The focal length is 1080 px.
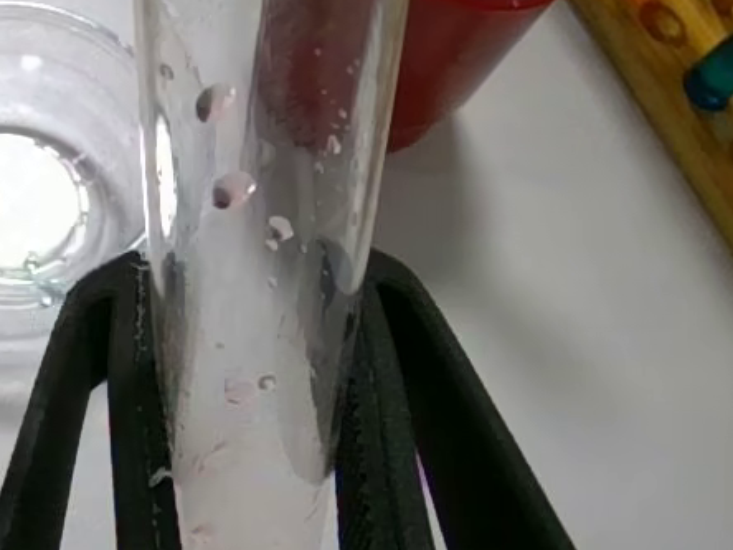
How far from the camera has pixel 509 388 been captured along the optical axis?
35.4cm

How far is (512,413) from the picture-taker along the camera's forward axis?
0.350 meters

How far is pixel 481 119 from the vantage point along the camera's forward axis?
1.297ft

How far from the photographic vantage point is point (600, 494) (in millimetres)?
351

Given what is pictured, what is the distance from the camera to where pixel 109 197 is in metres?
0.326

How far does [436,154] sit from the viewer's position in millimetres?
382

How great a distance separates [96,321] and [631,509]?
0.761ft

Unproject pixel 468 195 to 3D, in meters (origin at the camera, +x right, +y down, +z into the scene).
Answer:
(0.032, -0.026, 0.379)

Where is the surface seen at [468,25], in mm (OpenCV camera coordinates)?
(25, -66, 301)

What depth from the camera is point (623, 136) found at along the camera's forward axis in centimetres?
41.7

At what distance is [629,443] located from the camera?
363 millimetres

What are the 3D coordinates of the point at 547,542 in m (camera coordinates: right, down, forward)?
(0.020, 0.031, 0.131)

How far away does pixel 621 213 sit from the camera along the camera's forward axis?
1.317 ft
